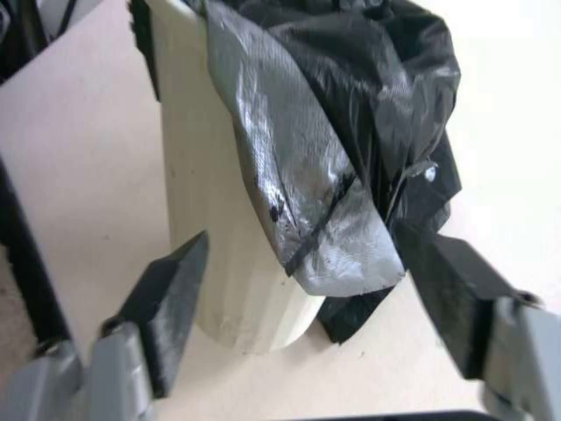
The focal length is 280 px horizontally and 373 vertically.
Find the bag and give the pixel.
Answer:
(351,117)

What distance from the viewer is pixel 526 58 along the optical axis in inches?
20.20

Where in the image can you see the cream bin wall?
(199, 175)

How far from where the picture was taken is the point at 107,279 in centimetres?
55.5

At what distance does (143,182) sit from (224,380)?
332 millimetres

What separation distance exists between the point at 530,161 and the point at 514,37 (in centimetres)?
18.2

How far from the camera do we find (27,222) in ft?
1.942

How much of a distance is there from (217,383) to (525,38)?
730 mm

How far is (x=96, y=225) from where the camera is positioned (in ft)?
1.885

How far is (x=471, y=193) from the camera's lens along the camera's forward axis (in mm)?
493

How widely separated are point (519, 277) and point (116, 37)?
867 mm

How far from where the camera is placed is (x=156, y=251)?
1.809 ft

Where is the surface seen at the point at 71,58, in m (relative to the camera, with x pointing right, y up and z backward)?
(-0.476, 0.260, -0.636)

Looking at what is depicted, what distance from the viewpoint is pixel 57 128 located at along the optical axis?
0.617 meters

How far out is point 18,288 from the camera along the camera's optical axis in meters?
0.530

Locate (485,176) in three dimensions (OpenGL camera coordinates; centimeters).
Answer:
(35.7, 4.6, -49.4)
